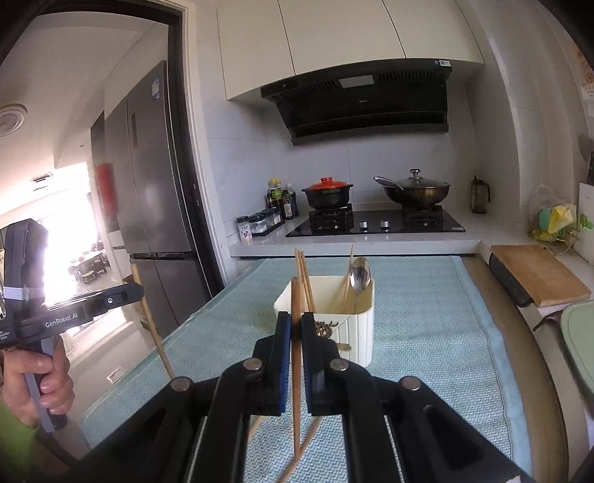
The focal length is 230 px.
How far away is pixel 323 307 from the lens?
1.484 feet

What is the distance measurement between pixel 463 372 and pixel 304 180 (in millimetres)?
1305

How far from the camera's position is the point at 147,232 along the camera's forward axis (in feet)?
3.93

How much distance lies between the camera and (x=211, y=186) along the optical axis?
0.94 m

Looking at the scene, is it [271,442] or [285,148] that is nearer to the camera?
[271,442]

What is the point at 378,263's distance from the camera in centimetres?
74.2

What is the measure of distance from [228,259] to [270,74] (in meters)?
0.90

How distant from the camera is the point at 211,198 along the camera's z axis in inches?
36.88

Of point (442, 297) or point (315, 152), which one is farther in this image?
point (315, 152)

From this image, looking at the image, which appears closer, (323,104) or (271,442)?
(271,442)

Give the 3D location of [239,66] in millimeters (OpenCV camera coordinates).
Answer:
(-287, -901, 924)

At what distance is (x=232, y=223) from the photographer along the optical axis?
1.07 m

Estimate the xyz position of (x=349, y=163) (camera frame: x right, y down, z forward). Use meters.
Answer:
(0.301, -0.456, 1.284)

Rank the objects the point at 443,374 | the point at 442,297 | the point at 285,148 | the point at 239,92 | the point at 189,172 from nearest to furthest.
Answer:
the point at 443,374
the point at 442,297
the point at 189,172
the point at 239,92
the point at 285,148

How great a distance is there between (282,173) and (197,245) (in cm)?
72.0

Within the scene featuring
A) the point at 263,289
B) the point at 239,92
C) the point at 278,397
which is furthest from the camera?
the point at 239,92

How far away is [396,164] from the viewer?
1.18 meters

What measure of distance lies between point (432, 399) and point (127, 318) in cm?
297.2

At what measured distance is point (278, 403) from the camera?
0.198 feet

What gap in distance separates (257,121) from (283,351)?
1.45 m

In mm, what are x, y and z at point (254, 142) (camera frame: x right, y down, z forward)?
(-244, -580, 1259)

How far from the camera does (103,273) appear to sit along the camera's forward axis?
3.83 metres

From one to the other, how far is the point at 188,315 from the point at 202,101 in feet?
3.89
